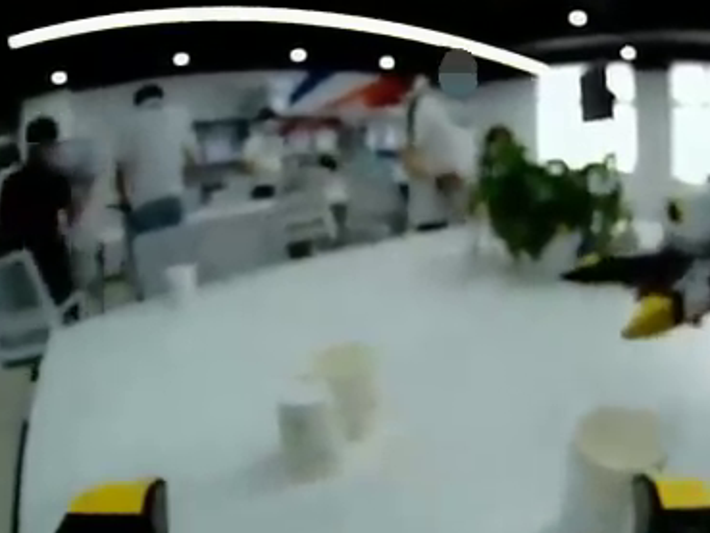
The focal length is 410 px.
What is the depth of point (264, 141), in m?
3.789
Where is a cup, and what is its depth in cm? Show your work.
Pixel: (341, 364)
Endpoints: (342, 345), (348, 439)
Apparent span = sqrt((348 - 342)^2 + (439 - 345)^2) = 94 px
Physical span ≈ 10.2 cm
Distance from the camera = focal length * physical span / apparent span = 410 * 10.2 / 94 = 44.5 cm
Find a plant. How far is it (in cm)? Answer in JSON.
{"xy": [533, 201], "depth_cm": 79.2}
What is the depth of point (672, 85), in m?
3.901
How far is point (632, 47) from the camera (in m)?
3.911
